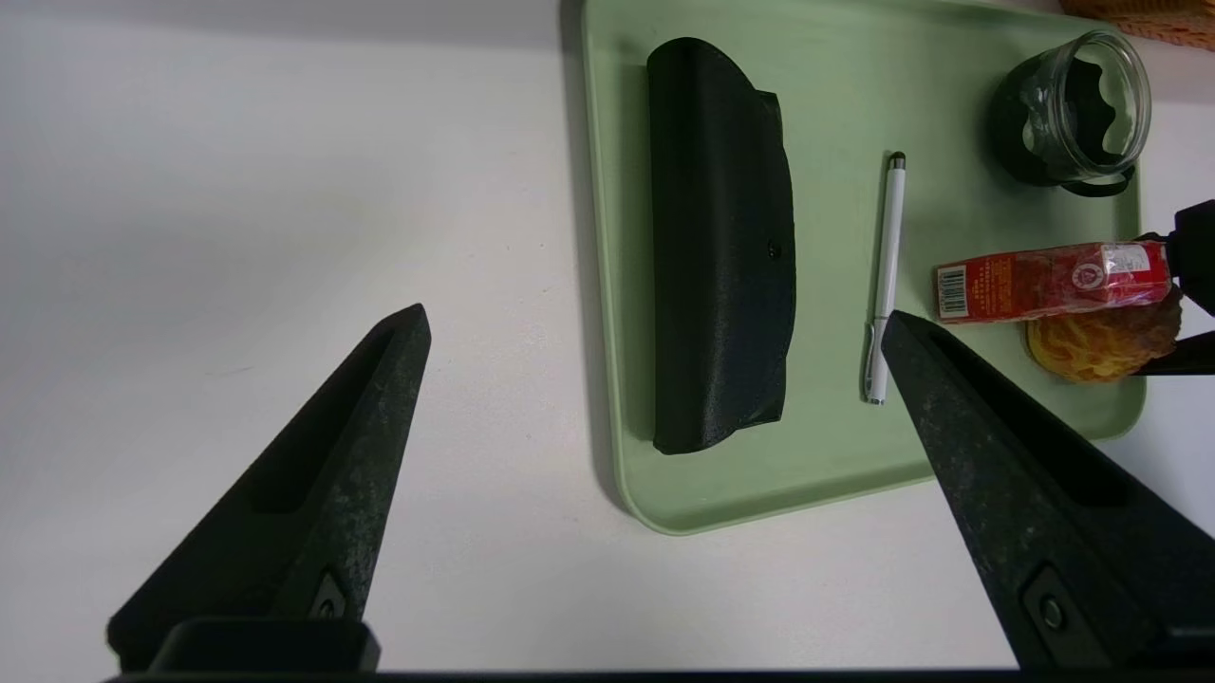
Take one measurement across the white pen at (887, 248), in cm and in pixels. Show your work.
Actual size ≈ 13.8 cm
Opposite edges: (874, 403), (896, 152)
Apparent size = √((896 - 874)² + (403 - 152)²) = 252 px
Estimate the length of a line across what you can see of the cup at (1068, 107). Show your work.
Actual size ≈ 8.7 cm
Opposite edges: (996, 91), (1149, 125)
Apparent size = √((1149 - 996)² + (125 - 91)²) = 157 px
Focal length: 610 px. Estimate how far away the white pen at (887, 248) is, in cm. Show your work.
Distance from the camera = focal length · actual size / apparent size = 610 · 13.8 / 252 = 33.4 cm
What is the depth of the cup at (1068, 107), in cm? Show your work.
Distance from the camera = focal length · actual size / apparent size = 610 · 8.7 / 157 = 33.8 cm
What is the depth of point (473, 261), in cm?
26.1
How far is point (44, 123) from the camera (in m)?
0.210
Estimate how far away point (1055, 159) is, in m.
0.333
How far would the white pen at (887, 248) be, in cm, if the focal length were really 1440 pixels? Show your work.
Distance from the camera = focal length · actual size / apparent size = 1440 · 13.8 / 252 = 78.9 cm
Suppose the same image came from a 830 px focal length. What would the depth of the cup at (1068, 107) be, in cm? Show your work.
Distance from the camera = focal length · actual size / apparent size = 830 · 8.7 / 157 = 46.0 cm
